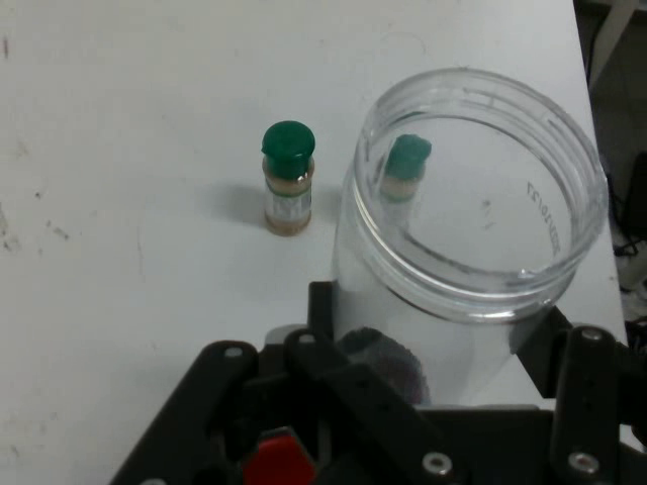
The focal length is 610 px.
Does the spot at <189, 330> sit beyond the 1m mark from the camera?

No

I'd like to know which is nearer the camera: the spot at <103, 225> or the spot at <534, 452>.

Pretty sure it's the spot at <534, 452>.

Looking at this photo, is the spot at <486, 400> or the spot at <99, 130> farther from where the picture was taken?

I think the spot at <99, 130>.

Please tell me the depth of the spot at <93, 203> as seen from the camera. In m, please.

About 0.500m from the camera.

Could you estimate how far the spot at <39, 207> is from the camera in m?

Looks like 0.495m.

